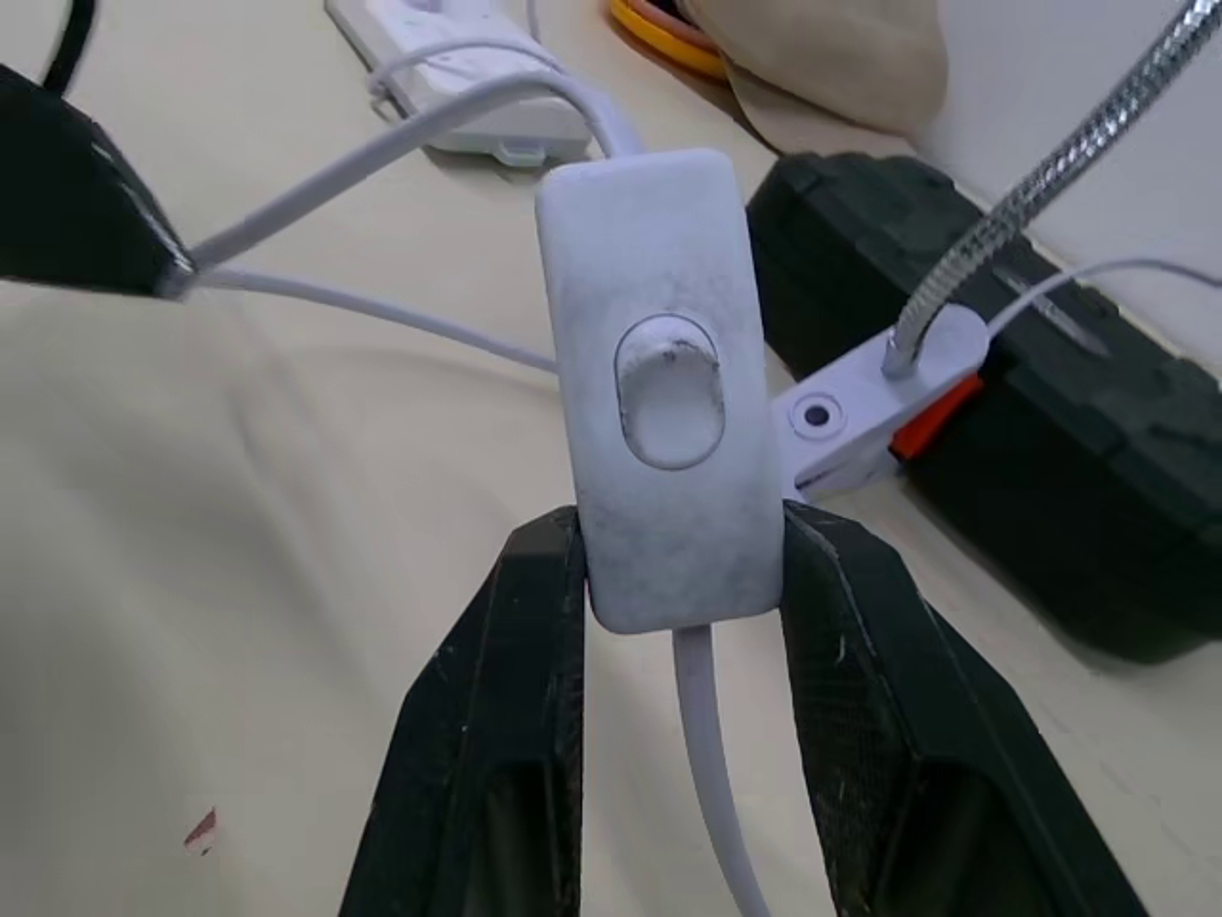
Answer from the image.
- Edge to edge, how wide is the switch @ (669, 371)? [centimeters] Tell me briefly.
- The real width of the switch @ (669, 371) is roughly 1.1 cm.
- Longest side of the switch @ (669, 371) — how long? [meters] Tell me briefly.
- In the real world, the longest dimension of the switch @ (669, 371) is about 0.018 m.
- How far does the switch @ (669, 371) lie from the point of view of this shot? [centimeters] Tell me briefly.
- The estimated depth of the switch @ (669, 371) from the camera is 8.5 cm.
